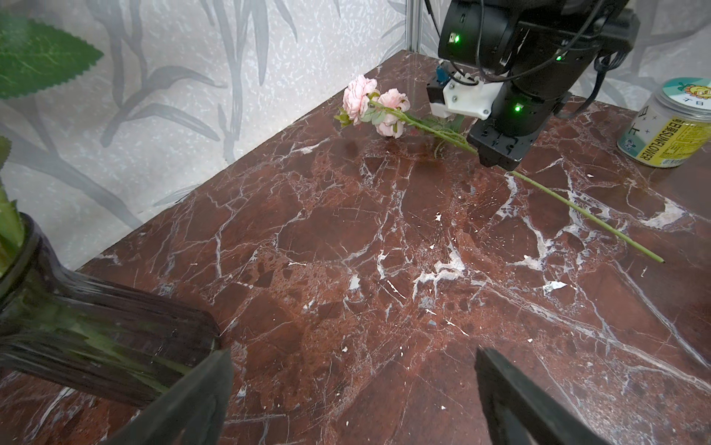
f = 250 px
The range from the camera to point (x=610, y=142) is 16.5 in.
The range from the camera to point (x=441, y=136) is 17.9 in.
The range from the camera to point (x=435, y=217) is 15.0 in.
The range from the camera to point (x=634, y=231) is 12.9 in.
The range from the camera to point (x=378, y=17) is 25.1 in.
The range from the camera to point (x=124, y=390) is 9.0 in.
